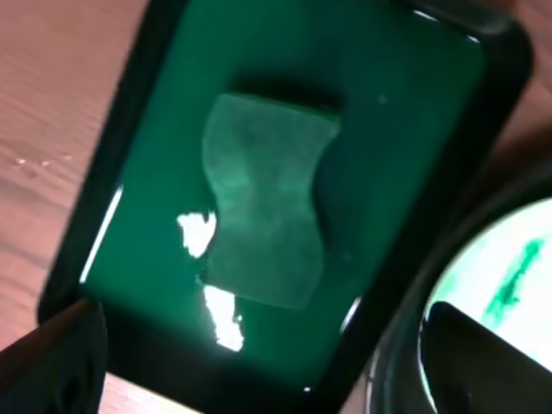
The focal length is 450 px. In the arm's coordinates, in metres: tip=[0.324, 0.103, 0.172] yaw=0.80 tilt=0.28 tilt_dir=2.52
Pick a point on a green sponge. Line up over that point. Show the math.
Green sponge: at (268, 137)
Spot straight below the gripper: (274, 177)
Error right in the picture ≈ -0.003 m
Error up in the picture ≈ 0.022 m
Picture right, in the arm's axes = (cos(yaw), sin(yaw)) = (cos(0.80), sin(0.80)) = (0.697, 0.717)
Picture up, in the arm's axes = (-sin(yaw), cos(yaw)) = (-0.717, 0.697)
Move = error right × picture right + error up × picture up = -0.003 × (0.697, 0.717) + 0.022 × (-0.717, 0.697) = (-0.018, 0.013) m
New position = tip + move = (0.324, 0.103) + (-0.018, 0.013) = (0.306, 0.116) m
Distance to move = √((-0.018)² + 0.013²) = 0.022 m
Lined up to begin with (within 0.02 m)? 0.022 ≥ 0.02, so no
